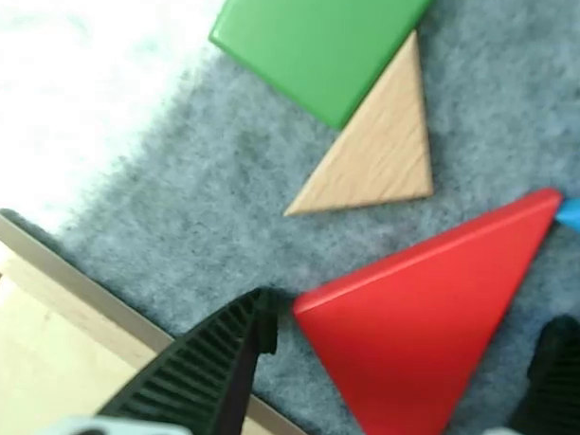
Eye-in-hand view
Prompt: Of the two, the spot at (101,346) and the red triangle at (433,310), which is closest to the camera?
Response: The red triangle at (433,310), it seems.

